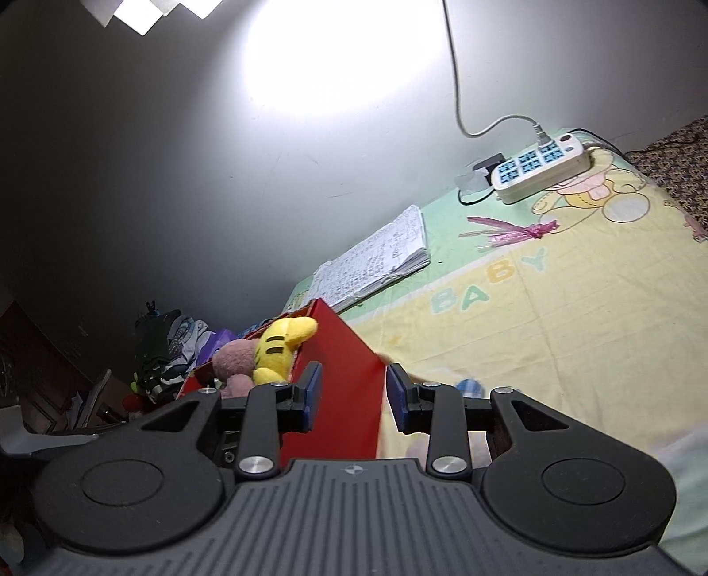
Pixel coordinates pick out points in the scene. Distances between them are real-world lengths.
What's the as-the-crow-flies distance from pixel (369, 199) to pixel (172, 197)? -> It comes to 52.9 cm.
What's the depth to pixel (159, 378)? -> 80.6 cm, roughly.
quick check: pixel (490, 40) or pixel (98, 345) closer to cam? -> It looks like pixel (490, 40) is nearer.
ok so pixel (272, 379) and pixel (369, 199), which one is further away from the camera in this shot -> Pixel (369, 199), by depth.
